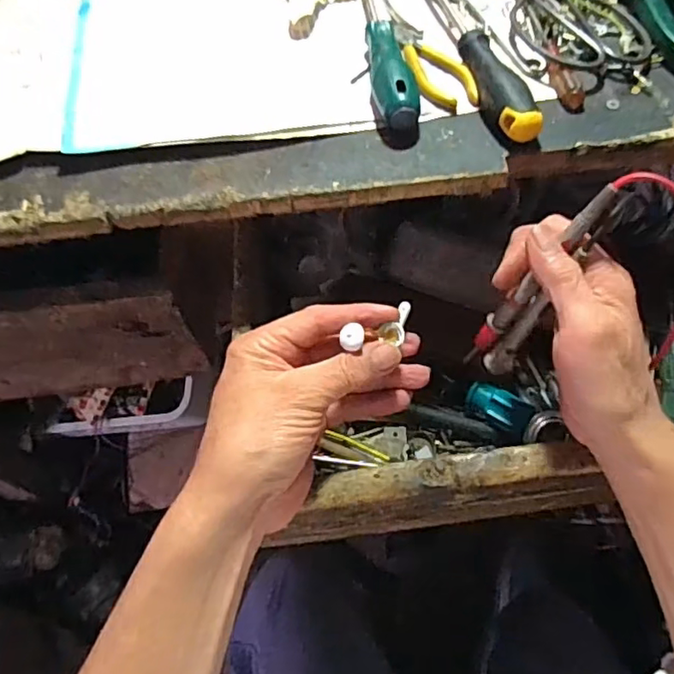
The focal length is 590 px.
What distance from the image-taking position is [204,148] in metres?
0.377

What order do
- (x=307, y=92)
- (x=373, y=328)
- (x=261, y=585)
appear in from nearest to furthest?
(x=373, y=328) < (x=307, y=92) < (x=261, y=585)

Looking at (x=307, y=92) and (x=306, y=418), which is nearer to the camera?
(x=306, y=418)

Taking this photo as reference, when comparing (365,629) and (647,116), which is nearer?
(647,116)

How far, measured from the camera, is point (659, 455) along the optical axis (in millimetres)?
300

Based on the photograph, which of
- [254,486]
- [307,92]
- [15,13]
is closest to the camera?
[254,486]

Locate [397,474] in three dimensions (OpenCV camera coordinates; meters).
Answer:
(0.037, 0.079, 0.360)

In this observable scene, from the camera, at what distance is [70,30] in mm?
433

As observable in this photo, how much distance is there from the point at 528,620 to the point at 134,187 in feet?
1.567

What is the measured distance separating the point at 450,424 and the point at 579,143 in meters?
0.231

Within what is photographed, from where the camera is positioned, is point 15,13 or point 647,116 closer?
point 647,116

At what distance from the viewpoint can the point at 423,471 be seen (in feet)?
1.183

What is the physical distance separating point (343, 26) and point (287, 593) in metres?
0.492

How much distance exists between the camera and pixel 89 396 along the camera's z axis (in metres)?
0.871

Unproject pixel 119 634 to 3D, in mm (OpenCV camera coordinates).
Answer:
(-96, 131, 299)

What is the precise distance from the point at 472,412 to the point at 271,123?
26.3 centimetres

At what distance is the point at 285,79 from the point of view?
1.308ft

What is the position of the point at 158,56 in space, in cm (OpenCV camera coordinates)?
(-12.8, -20.2, 41.4)

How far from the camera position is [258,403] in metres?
0.322

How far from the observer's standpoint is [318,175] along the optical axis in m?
0.362

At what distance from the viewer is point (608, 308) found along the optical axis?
29.9cm

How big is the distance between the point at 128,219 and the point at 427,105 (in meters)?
0.206

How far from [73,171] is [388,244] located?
0.789 ft
